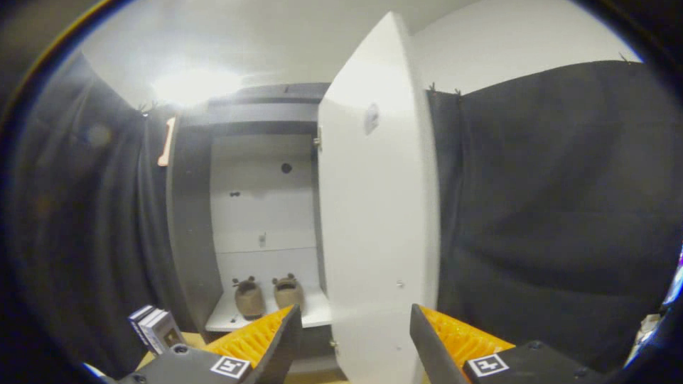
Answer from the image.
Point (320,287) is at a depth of 29.1 inches.
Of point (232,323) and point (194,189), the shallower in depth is point (232,323).
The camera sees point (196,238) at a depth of 21.2 inches.
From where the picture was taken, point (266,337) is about 3.6 inches away.
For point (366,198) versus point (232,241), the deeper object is point (232,241).
